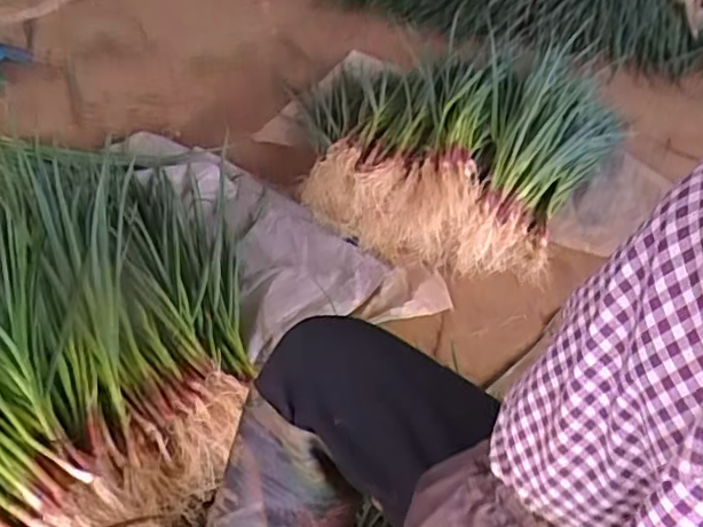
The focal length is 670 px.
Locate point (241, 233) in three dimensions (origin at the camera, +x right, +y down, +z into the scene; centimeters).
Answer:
(-19.4, -5.3, 118.1)

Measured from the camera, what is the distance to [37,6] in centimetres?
203.3

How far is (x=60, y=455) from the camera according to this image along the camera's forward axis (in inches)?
27.56

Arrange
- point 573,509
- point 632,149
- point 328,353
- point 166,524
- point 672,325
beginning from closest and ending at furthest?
point 672,325 < point 573,509 < point 328,353 < point 166,524 < point 632,149

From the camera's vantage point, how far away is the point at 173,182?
122.9cm

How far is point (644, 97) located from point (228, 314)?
48.53 inches

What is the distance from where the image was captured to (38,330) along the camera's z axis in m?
0.825

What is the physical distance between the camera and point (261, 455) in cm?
54.5

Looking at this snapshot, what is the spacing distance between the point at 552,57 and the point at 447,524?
1.134 meters

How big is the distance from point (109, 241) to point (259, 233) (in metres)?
0.283

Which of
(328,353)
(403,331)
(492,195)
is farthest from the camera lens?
(492,195)

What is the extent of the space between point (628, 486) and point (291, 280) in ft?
2.692

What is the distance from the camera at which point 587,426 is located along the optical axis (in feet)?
0.996

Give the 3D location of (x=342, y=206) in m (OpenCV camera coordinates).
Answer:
(-0.015, -0.100, 1.189)

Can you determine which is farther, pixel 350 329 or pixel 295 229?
pixel 295 229

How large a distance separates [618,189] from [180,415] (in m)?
0.989

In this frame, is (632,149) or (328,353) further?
(632,149)

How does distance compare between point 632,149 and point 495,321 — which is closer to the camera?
point 495,321

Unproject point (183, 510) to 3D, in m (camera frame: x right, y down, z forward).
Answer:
(-0.188, 0.276, 0.754)

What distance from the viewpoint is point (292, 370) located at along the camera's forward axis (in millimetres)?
541

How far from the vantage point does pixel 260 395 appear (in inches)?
21.70

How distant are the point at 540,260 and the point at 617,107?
586 millimetres

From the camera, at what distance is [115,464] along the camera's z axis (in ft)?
2.453
